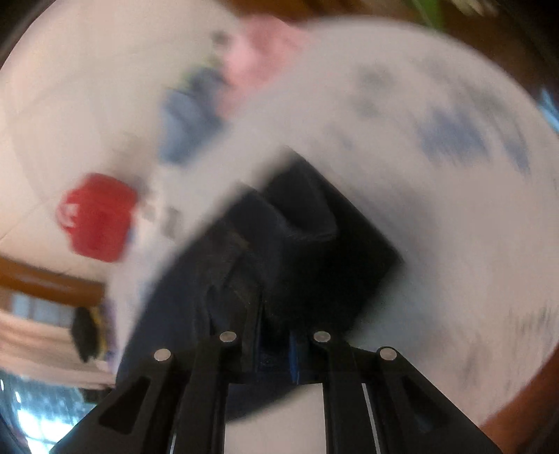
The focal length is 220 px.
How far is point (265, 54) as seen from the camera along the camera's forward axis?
12.10 inches

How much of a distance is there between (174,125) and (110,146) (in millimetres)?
543

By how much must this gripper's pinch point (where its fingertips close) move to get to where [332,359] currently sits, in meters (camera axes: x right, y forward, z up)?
(0.021, -0.063, -0.008)

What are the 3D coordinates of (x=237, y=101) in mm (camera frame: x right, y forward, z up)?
(-70, 352, 260)

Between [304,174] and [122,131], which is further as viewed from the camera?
[122,131]

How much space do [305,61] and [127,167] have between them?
0.82 m

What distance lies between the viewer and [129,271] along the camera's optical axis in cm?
56.4

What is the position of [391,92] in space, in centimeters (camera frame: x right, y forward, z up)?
(13.2, 17.3, 16.0)

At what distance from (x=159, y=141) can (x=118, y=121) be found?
1.467 feet

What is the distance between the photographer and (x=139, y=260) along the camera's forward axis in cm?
51.2

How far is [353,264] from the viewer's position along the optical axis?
0.17 metres

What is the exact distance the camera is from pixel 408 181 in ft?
0.50

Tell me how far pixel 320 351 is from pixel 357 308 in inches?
3.76

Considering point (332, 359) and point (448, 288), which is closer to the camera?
point (332, 359)

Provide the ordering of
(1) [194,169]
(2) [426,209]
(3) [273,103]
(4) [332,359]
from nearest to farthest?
(4) [332,359] → (2) [426,209] → (3) [273,103] → (1) [194,169]

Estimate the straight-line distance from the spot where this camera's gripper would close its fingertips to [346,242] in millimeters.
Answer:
83

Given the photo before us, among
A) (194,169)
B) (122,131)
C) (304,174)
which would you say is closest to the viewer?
(304,174)

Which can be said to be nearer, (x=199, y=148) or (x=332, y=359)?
(x=332, y=359)

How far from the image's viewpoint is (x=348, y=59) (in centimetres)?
22.1

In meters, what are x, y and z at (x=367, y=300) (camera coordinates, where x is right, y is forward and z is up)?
(0.075, 0.153, -0.052)

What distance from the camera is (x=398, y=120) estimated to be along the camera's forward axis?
0.542 feet

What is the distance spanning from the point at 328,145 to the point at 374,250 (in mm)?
125

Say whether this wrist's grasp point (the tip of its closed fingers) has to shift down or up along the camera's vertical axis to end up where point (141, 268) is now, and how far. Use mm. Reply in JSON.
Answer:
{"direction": "down", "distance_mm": 50}

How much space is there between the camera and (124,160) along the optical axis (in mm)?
709

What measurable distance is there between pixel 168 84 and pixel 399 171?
0.89 metres

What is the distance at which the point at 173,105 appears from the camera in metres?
0.38

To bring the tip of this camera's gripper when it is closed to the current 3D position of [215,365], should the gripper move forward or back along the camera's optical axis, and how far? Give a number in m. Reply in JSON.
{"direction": "back", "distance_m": 0.066}
